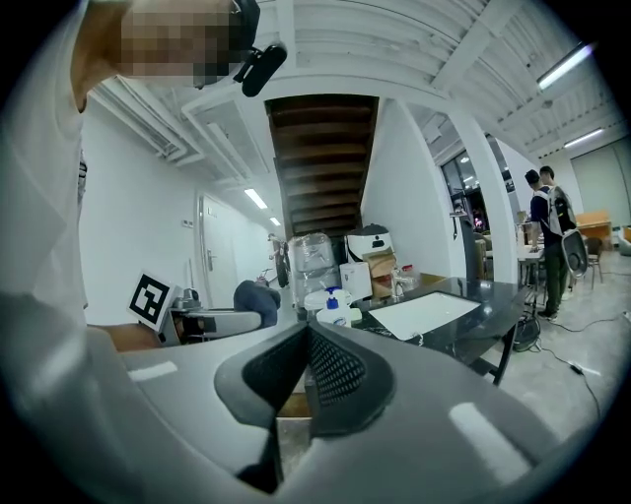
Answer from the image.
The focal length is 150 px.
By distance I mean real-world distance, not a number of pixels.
The spot at 383,313 lies at a distance from the spot at 235,328 of about 0.6 m.
Of the spot at 363,260 and the spot at 235,328, the one sitting further away is the spot at 363,260.
The spot at 382,253 sits 1.5 m from the camera.
